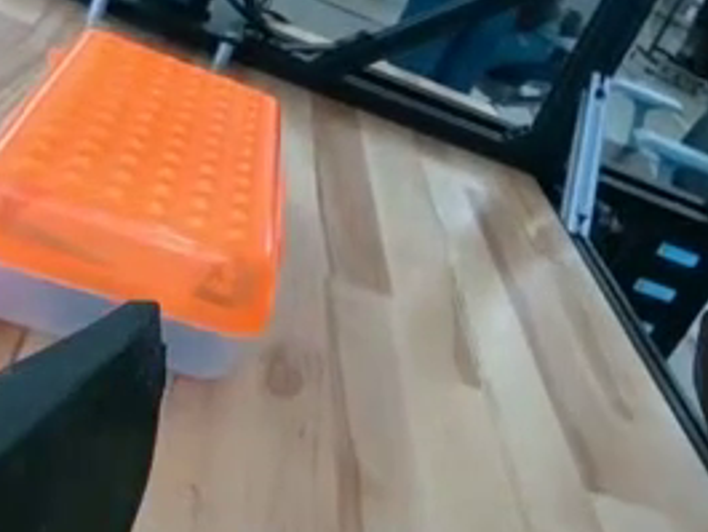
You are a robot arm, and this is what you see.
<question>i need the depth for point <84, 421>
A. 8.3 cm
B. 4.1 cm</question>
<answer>A. 8.3 cm</answer>
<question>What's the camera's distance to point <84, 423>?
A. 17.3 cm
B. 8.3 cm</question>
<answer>B. 8.3 cm</answer>
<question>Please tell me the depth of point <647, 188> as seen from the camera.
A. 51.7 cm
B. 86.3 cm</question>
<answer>B. 86.3 cm</answer>
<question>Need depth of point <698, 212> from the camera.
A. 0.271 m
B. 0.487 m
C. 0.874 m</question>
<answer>C. 0.874 m</answer>
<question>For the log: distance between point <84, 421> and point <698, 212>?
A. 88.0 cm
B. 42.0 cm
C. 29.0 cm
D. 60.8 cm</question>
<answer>A. 88.0 cm</answer>
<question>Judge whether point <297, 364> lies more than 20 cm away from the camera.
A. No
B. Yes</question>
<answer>B. Yes</answer>
